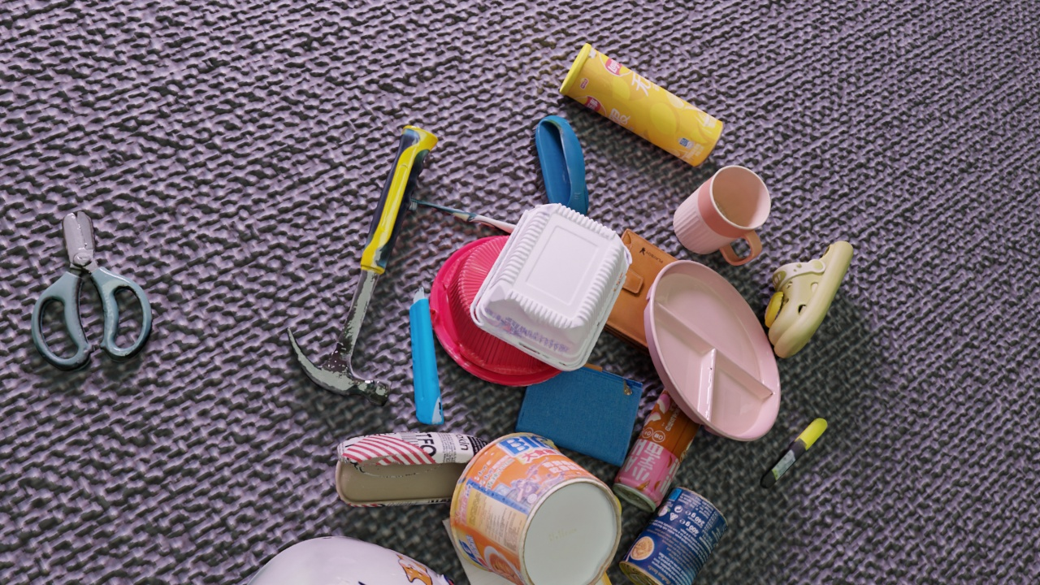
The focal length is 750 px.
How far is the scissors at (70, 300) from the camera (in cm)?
77.5
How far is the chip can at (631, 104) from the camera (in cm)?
98.7
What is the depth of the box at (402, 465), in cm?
78.9
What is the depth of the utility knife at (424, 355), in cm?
83.9
